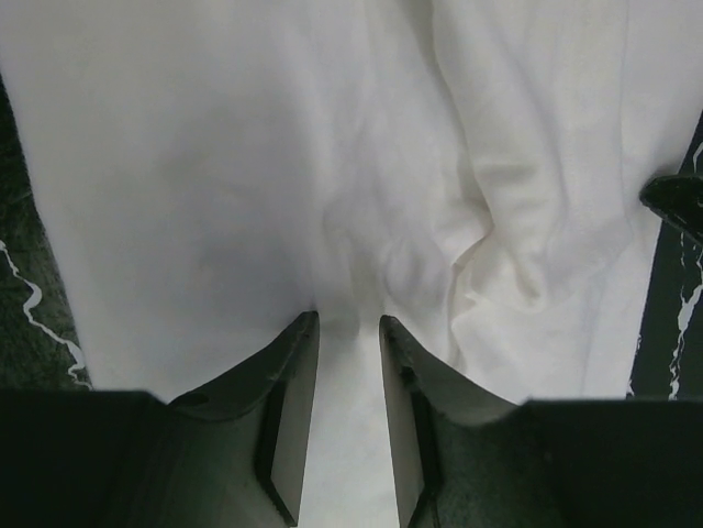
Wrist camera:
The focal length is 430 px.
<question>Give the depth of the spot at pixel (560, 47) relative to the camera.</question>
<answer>Maybe 5.2 inches.</answer>
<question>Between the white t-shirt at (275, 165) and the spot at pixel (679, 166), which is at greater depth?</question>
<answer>My answer is the spot at pixel (679, 166).</answer>
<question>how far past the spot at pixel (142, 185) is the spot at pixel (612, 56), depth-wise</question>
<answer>Roughly 0.9 inches.</answer>
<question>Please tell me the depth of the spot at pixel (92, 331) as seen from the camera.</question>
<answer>Around 5.1 inches.</answer>
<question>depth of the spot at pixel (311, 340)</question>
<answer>4.9 inches, roughly.</answer>
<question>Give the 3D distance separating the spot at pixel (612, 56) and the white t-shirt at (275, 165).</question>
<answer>About 4.5 inches.</answer>
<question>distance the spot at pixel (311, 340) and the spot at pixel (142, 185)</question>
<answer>Just about 2.5 inches.</answer>
